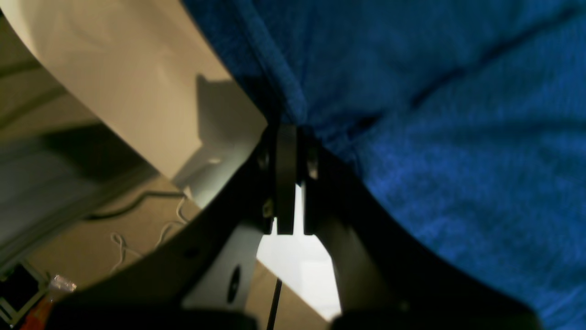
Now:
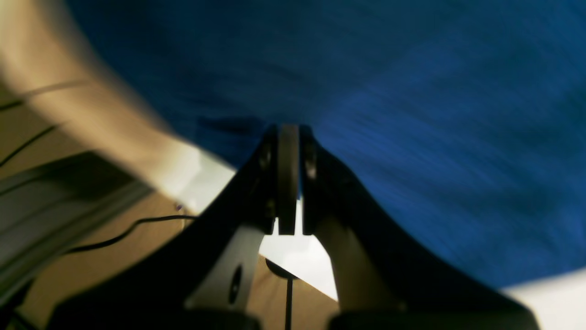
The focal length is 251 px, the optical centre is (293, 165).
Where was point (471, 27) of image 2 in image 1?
out of view
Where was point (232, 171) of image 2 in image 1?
hidden
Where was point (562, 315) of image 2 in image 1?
out of view
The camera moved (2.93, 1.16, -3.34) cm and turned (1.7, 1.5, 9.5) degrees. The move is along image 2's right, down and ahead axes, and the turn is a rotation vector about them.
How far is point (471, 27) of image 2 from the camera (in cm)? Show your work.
Same point in image 1: out of view, so can't triangulate
Depth by eye ≈ 13.7 cm
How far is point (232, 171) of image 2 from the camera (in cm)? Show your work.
Same point in image 1: hidden, so can't triangulate
Depth by eye ≈ 16.8 cm
